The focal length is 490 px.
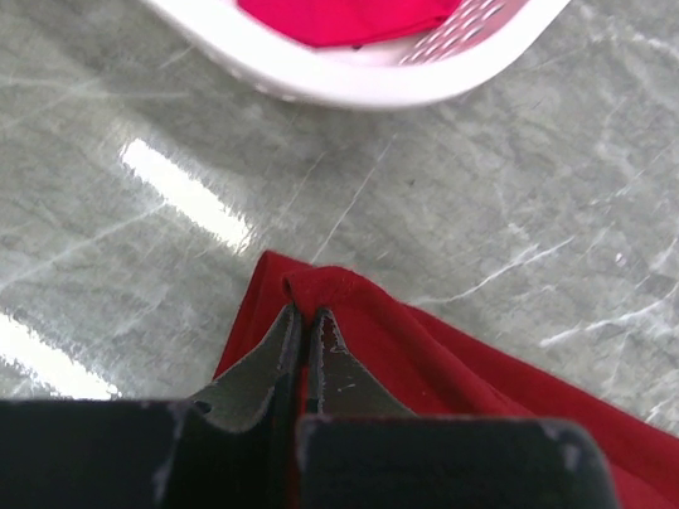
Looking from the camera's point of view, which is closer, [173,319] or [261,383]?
[261,383]

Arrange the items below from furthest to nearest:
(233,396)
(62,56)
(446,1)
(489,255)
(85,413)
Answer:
1. (489,255)
2. (446,1)
3. (62,56)
4. (233,396)
5. (85,413)

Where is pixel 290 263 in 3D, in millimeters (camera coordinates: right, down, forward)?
(-21, 4, 210)

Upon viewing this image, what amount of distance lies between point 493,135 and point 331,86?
0.140m

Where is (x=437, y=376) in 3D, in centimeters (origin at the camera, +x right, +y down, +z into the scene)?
(4.5, 5.6, 22.9)

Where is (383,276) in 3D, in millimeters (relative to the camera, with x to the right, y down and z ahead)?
(20, 10, 224)

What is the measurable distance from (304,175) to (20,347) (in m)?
0.129

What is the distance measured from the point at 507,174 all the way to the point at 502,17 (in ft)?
0.342

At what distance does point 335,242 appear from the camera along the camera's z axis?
217mm

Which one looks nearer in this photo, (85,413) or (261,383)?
(85,413)

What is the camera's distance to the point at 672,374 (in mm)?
275

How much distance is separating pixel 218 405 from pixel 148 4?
0.097m

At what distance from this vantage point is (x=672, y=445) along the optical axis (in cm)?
26.6

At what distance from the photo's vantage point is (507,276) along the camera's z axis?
0.798ft

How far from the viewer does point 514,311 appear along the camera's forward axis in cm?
24.4

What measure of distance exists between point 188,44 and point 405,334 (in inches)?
6.07

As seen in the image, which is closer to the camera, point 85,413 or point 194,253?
point 85,413

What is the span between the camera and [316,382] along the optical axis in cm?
8.9

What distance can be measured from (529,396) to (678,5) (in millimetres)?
233

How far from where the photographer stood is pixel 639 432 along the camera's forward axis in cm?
26.0

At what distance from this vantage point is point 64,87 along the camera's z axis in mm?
185

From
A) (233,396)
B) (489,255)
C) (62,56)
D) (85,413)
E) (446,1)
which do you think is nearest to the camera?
(85,413)

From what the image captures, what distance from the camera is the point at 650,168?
27.2 cm
